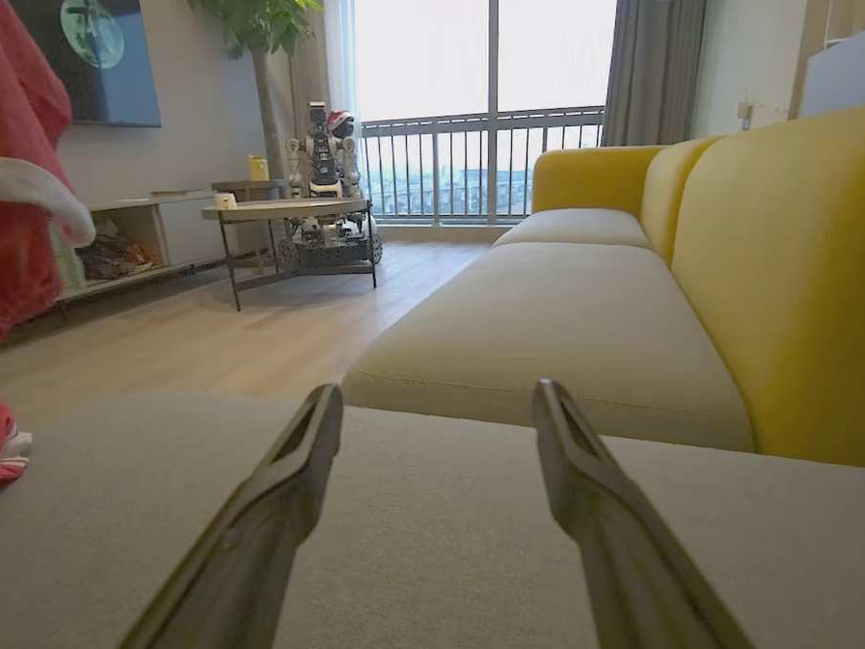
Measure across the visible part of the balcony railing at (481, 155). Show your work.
True span ≈ 75.0 cm
Endpoints: (479, 113), (486, 223)
Apparent span = sqrt((486 - 479)^2 + (223 - 113)^2) = 110 px
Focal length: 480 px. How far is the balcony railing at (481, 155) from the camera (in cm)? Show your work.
Depth = focal length * true span / apparent span = 480 * 75.0 / 110 = 327.3 cm
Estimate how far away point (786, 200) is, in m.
0.57
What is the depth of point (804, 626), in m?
0.23
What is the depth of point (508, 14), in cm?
306.5
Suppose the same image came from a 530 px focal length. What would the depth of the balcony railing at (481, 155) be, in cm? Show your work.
Depth = focal length * true span / apparent span = 530 * 75.0 / 110 = 361.4 cm
